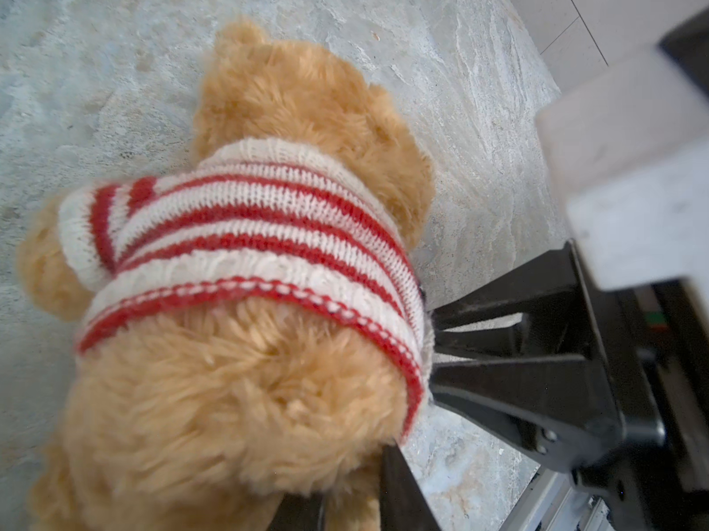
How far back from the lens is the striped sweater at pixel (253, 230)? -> 73 millimetres
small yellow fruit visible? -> No
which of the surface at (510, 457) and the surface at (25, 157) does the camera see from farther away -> The surface at (510, 457)
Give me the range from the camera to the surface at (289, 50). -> 129 millimetres
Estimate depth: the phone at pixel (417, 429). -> Not in this picture
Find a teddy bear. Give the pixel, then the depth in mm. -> (239, 404), 64 millimetres
